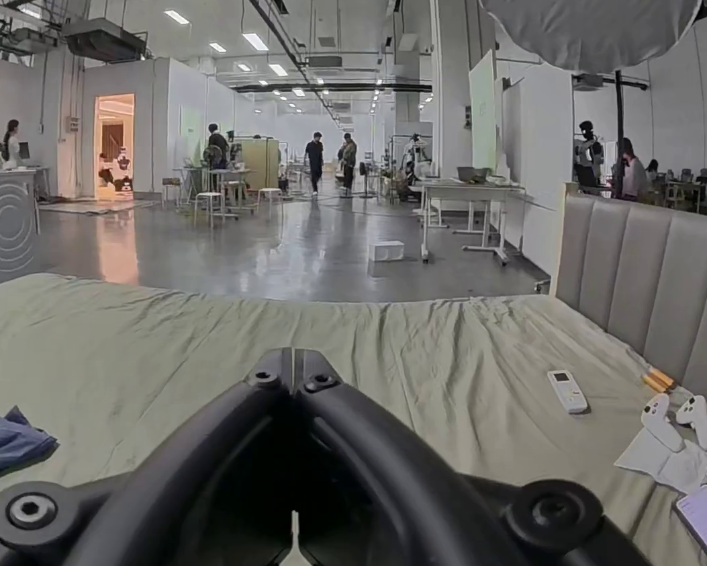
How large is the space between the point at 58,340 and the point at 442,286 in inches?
102.15

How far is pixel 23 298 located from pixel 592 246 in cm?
176.7

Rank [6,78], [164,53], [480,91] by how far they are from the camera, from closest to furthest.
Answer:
[480,91] → [6,78] → [164,53]

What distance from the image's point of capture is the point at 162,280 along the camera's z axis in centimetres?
285.1

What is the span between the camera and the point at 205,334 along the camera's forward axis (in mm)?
934

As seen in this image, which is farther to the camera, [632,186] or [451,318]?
[632,186]

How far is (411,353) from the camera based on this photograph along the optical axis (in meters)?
0.914

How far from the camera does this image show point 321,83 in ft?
24.477

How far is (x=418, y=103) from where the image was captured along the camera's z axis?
7.291 metres

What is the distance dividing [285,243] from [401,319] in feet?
11.259

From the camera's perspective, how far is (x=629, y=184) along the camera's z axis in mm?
3387

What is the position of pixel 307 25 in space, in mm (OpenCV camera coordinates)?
(-924, -5790, 7237)

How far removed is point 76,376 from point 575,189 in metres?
1.500

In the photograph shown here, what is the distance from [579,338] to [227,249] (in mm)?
3672

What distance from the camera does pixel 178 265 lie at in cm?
331.1

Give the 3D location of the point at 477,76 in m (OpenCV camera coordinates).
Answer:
(1.610, -2.422, 4.069)

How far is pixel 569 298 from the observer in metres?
1.136

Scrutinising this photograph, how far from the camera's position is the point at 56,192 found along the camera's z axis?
590.0 centimetres

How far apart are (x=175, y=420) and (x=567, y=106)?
298.8 centimetres

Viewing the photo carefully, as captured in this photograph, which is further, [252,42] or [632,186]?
[252,42]

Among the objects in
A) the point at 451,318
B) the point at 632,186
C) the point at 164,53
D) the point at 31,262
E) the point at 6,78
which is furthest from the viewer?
the point at 164,53

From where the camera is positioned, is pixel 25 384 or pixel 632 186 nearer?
pixel 25 384

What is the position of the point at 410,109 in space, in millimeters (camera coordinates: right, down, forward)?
(1285, -3555, 7366)
